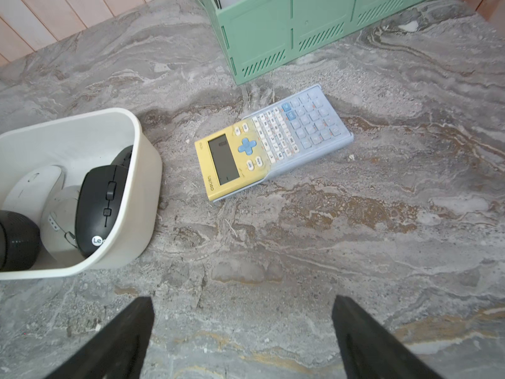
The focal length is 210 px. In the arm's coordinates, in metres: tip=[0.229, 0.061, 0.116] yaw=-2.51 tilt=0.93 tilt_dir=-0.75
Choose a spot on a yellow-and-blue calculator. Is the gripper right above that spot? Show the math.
Yellow-and-blue calculator: at (273, 141)
Spot straight below the gripper: (276, 301)
Gap right in the image ≈ 0.008 m
Gap up in the image ≈ 0.149 m
Image right, in the arm's axes = (cos(yaw), sin(yaw)) = (cos(-2.51), sin(-2.51)) = (-0.807, -0.590)
Image up, in the arm's axes = (-sin(yaw), cos(yaw)) = (0.590, -0.807)
Move = gap right · image right + gap up · image up = 0.008 · (-0.807, -0.590) + 0.149 · (0.590, -0.807) = (0.081, -0.125) m
New position = tip + move = (0.229, 0.061) + (0.081, -0.125) = (0.310, -0.064) m
Distance to move = √(0.081² + (-0.125)²) = 0.149 m
Lined up (within 0.02 m)? 0.149 ≥ 0.02, so no
